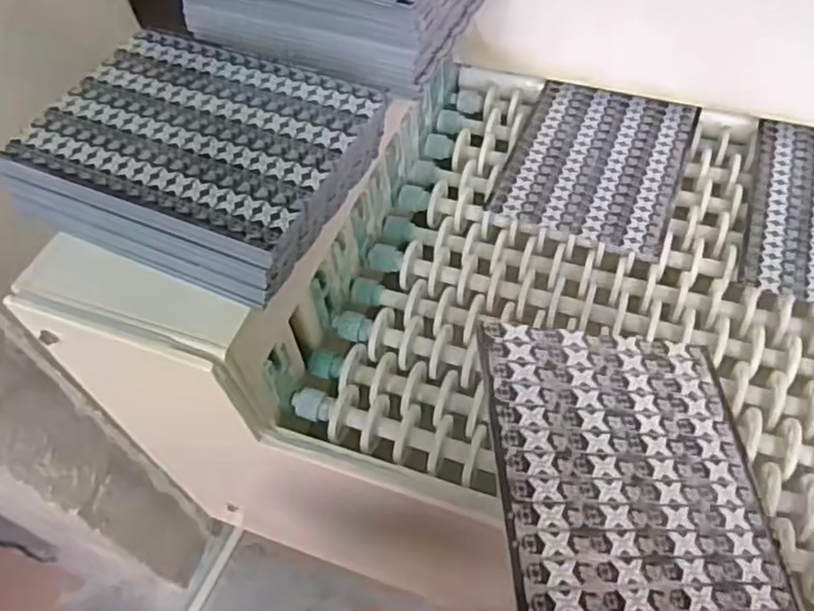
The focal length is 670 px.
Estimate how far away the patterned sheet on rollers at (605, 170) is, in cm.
58.3
